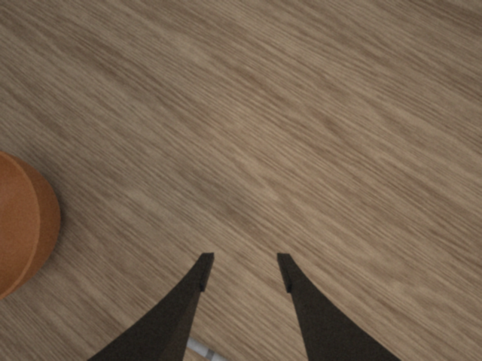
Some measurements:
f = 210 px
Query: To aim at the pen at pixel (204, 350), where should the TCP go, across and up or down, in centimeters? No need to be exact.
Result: 4cm to the left; 11cm down.
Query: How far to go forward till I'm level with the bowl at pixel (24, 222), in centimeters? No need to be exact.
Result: 7cm.
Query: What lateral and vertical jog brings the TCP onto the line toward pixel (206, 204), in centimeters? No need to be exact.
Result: 4cm to the left; 2cm up.
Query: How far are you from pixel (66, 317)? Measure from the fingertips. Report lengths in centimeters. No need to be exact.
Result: 21cm.
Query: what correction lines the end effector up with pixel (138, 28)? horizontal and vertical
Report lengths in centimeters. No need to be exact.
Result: 11cm to the left; 20cm up.
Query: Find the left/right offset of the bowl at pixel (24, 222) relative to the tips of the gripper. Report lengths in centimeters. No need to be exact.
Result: 23cm to the left.
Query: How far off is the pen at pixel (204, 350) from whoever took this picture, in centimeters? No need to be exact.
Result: 19cm.
